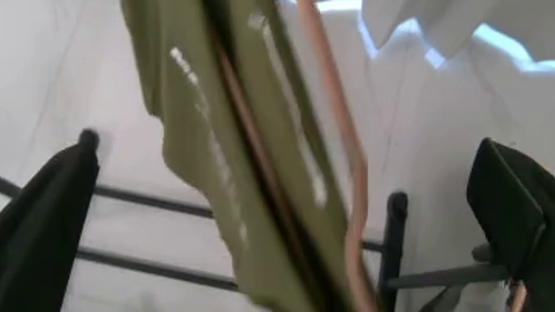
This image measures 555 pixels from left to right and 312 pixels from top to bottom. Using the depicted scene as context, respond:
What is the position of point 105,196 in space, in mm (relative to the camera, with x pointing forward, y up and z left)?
(1083, -91, 382)

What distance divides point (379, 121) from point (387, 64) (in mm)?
151

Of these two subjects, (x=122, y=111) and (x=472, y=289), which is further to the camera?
(x=122, y=111)

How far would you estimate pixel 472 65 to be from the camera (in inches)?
49.23

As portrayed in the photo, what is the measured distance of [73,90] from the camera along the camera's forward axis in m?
1.15

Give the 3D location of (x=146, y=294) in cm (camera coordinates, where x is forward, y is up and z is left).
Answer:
(103.7, -29.4, 28.0)

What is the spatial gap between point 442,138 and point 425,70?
0.18m

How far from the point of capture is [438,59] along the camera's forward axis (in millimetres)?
1246

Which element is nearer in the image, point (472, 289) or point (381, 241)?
point (472, 289)

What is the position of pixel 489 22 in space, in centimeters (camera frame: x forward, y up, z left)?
(119.0, 31.1, -49.0)

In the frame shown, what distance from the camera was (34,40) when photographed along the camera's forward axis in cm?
117.6

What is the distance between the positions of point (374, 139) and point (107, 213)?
2.066 ft

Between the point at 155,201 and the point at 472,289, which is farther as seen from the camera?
the point at 155,201

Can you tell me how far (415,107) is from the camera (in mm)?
1206

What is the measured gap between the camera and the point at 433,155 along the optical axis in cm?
117.5

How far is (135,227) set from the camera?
107.2 centimetres

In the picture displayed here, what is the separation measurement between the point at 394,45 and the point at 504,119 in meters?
0.31

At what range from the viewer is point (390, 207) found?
43.66 inches

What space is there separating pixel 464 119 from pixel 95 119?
0.87m

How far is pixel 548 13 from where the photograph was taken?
3.544 ft

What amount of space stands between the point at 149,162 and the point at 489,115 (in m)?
0.81
